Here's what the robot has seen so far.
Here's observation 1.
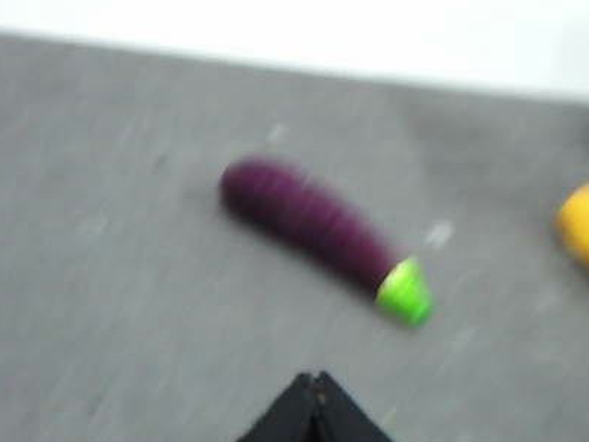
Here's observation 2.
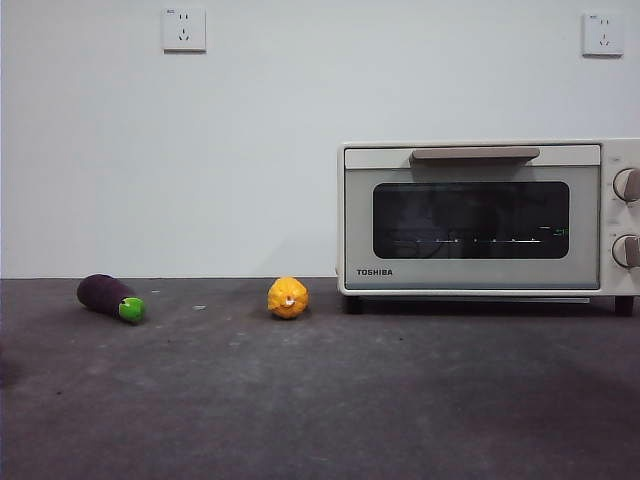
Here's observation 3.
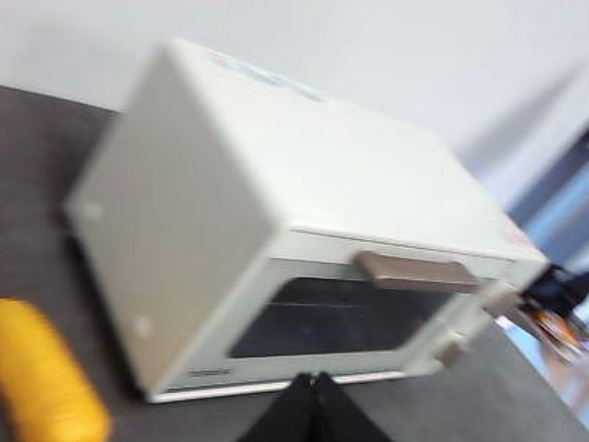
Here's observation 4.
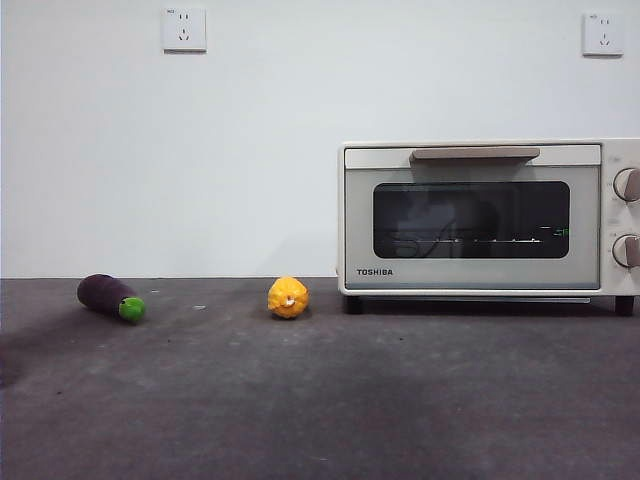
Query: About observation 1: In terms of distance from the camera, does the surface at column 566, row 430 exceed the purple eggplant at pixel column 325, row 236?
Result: Nope
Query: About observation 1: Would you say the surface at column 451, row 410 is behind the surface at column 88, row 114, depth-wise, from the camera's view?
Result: Nope
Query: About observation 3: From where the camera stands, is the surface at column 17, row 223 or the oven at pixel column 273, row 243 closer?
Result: The oven at pixel column 273, row 243
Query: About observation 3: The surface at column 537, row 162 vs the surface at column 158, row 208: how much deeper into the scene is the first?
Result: 100.6cm
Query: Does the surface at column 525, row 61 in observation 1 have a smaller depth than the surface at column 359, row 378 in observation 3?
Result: Nope
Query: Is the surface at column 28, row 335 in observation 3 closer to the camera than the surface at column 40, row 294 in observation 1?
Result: Nope
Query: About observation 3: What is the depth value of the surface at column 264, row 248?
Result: 40.9cm
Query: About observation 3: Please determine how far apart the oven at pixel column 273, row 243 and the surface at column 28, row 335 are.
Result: 17.9cm
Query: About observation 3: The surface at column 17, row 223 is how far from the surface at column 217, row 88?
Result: 22.3cm
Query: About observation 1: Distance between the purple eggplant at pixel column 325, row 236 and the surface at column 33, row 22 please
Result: 47.2cm
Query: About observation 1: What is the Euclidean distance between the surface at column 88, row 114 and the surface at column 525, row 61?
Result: 48.7cm
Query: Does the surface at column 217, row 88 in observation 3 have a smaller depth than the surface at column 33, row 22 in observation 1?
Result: Yep
